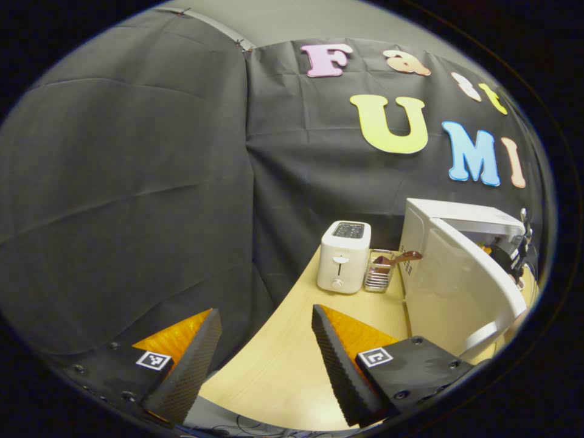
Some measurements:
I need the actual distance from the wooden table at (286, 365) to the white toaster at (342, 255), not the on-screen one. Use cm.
33cm
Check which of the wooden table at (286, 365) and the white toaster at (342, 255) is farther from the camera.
The white toaster
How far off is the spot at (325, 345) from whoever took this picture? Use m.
0.09m
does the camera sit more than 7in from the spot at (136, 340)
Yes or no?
Yes
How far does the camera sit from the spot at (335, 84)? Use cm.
70cm
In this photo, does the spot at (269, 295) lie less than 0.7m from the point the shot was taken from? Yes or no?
No
